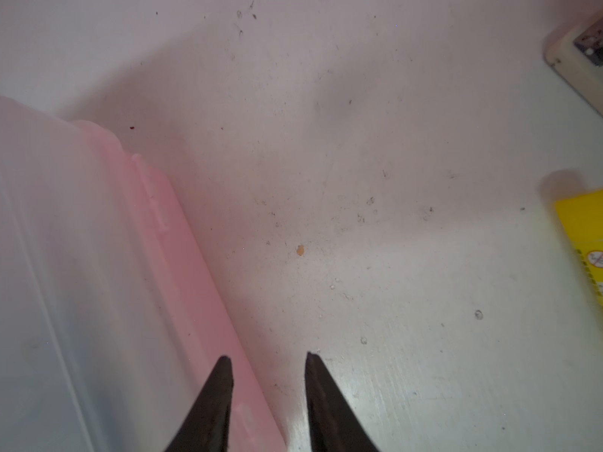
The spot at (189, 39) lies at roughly 22.2 cm from the camera.
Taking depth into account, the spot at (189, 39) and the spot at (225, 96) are 6.6 cm apart.
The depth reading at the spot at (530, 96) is 19.8 cm.
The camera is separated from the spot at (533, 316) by 18.8 cm.
